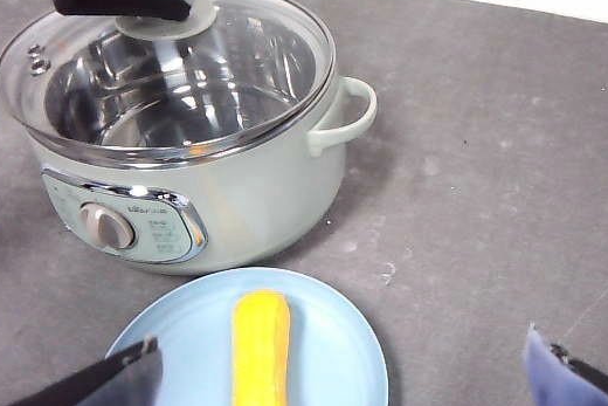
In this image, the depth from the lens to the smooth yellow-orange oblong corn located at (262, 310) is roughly 0.372 meters.
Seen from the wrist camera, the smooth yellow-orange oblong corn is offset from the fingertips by 0.060 meters to the left.
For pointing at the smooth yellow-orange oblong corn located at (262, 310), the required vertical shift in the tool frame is down.
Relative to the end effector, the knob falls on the left.
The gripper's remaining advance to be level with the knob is 0.225 meters.
